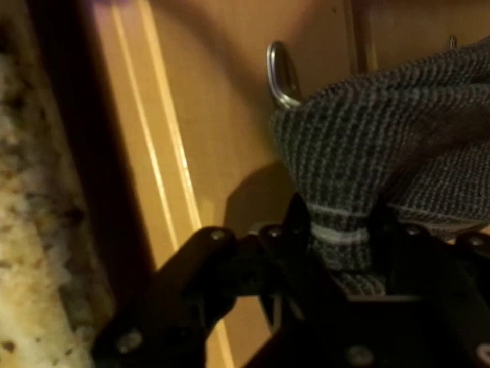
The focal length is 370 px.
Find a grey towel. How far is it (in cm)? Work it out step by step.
Location: (476, 162)
Edges: (421, 60), (479, 225)
Span in the image = √((479 − 421)² + (225 − 60)²) = 175 px
Physical span ≈ 8.3 cm
Distance from the camera = focal length × physical span / span in the image = 370 × 8.3 / 175 = 17.5 cm
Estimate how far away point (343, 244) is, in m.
0.146
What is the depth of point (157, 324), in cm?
8.5
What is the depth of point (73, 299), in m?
0.109
